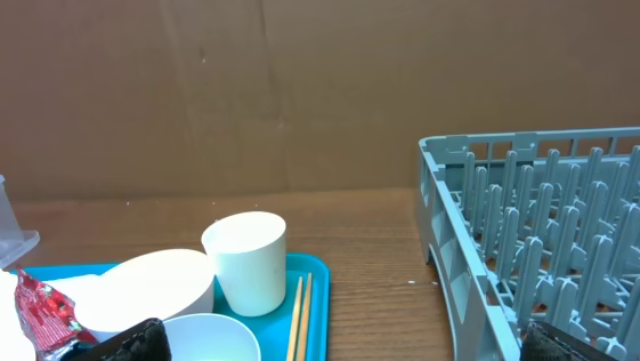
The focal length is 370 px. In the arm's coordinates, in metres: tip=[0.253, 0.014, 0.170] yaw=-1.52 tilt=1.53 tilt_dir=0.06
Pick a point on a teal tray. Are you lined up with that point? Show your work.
Teal tray: at (269, 326)
Spot straight below the gripper: below the image
Gap right in the image ≈ -0.085 m
Gap up in the image ≈ 0.194 m
Image right, in the arm's axes = (cos(yaw), sin(yaw)) = (cos(-1.52), sin(-1.52)) = (0.051, -0.999)
Image up, in the arm's axes = (-sin(yaw), cos(yaw)) = (0.999, 0.051)
Move = gap right × image right + gap up × image up = -0.085 × (0.051, -0.999) + 0.194 × (0.999, 0.051) = (0.189, 0.095) m
New position = tip + move = (0.253, 0.014) + (0.189, 0.095) = (0.442, 0.109) m
Distance to move = √(0.189² + 0.095²) = 0.212 m
Lined up (within 0.02 m)? 0.212 ≥ 0.02, so no
